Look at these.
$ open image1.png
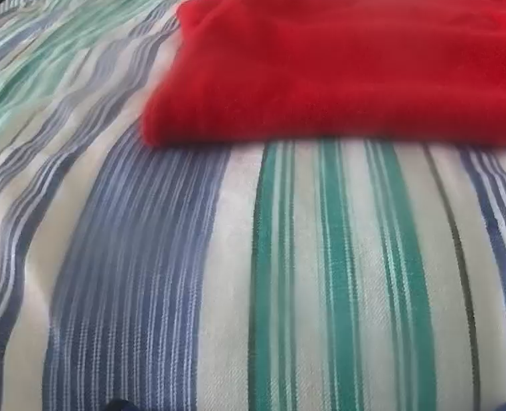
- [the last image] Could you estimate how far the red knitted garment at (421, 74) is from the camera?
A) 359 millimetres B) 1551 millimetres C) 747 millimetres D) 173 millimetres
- D) 173 millimetres
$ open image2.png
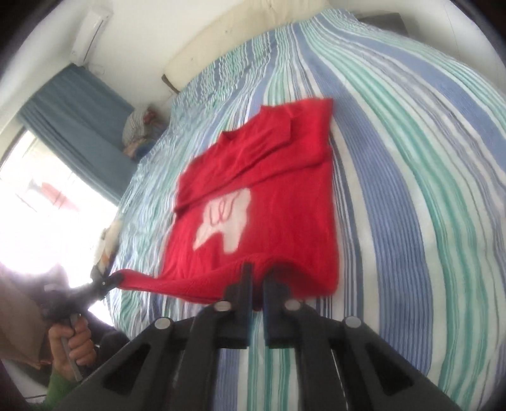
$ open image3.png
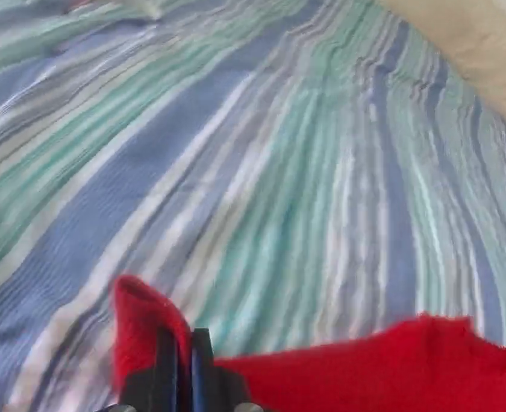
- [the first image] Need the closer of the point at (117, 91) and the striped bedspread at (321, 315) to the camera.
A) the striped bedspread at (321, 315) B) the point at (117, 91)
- A) the striped bedspread at (321, 315)
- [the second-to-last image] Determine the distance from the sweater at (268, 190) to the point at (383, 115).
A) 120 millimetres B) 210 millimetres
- B) 210 millimetres
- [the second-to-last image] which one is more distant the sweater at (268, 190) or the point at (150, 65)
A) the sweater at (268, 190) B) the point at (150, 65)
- B) the point at (150, 65)
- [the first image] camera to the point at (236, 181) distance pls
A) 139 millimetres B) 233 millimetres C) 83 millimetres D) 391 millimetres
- A) 139 millimetres
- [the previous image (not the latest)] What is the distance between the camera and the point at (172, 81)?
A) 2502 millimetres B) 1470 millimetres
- B) 1470 millimetres
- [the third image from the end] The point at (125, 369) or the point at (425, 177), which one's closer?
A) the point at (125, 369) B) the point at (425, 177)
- A) the point at (125, 369)
